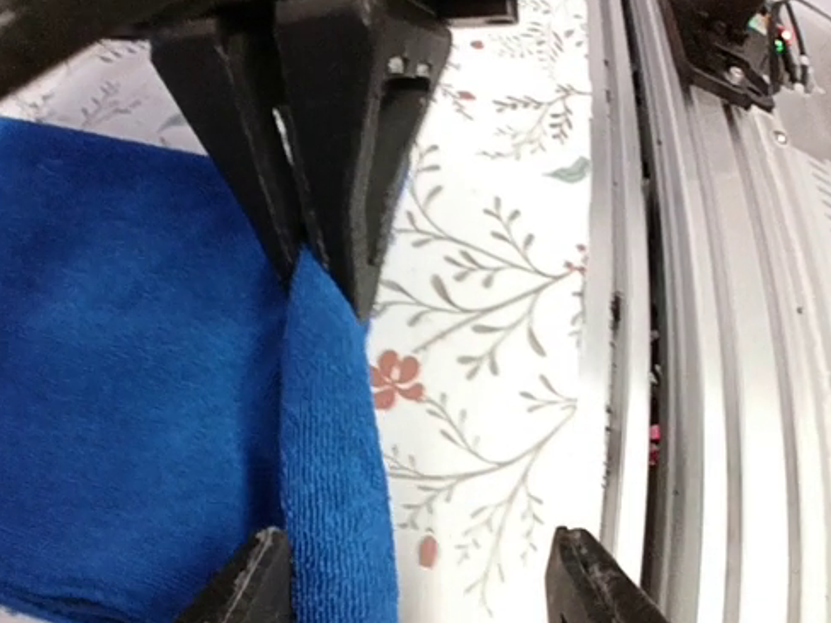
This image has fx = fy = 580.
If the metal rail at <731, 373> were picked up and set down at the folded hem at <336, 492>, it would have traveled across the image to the left.
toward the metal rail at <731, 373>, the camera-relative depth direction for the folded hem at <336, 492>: farther
